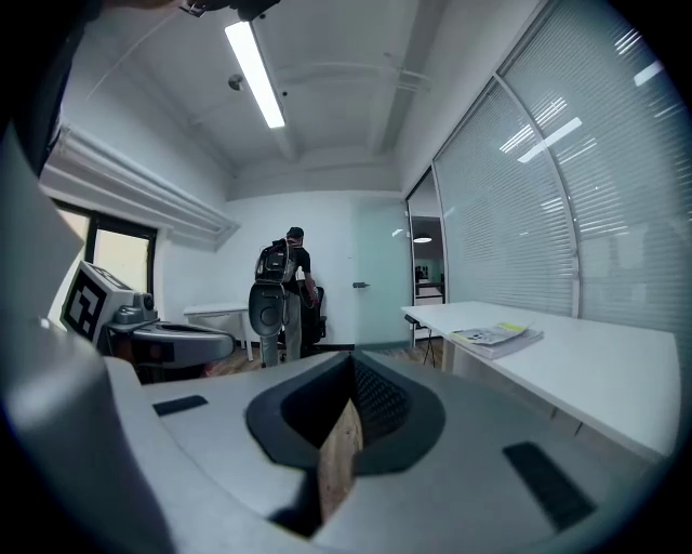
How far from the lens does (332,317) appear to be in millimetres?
2258

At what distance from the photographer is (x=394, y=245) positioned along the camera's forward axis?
2.321 meters

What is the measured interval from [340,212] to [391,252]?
37.89 inches

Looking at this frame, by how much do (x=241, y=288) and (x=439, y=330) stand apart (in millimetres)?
2644

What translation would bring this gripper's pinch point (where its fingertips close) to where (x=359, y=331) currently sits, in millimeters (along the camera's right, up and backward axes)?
(142, -821, -2155)

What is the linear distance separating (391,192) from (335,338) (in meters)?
2.379

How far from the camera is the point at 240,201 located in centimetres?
232.6

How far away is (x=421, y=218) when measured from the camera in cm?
256.7

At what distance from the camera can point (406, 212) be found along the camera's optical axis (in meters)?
2.354

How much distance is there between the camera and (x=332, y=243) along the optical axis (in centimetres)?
230.2

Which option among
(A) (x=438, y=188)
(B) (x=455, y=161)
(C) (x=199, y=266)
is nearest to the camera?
(B) (x=455, y=161)

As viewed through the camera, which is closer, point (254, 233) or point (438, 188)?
point (438, 188)

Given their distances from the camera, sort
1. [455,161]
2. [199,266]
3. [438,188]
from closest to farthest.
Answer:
1. [455,161]
2. [438,188]
3. [199,266]

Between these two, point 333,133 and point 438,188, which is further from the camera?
point 333,133

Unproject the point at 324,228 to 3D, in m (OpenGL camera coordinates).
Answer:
(-0.366, 0.611, -2.313)

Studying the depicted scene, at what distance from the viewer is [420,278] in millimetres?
2749

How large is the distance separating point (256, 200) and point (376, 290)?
2374mm

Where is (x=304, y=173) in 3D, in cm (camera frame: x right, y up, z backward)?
(-74.9, 159.0, -239.0)

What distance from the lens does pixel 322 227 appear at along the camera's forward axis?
231.3cm

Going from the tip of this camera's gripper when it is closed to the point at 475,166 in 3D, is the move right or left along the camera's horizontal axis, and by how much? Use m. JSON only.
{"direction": "right", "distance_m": 0.941}

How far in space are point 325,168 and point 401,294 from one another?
7.649ft

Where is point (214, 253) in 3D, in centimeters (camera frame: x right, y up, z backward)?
(-227.0, 28.7, -226.7)

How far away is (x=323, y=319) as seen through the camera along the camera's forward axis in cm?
193.6

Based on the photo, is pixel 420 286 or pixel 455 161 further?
pixel 420 286

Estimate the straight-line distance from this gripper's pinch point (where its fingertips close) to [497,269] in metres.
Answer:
1.201

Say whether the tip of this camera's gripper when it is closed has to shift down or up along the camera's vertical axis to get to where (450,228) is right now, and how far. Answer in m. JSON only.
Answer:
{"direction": "up", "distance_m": 0.438}

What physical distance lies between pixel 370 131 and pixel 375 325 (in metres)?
2.945
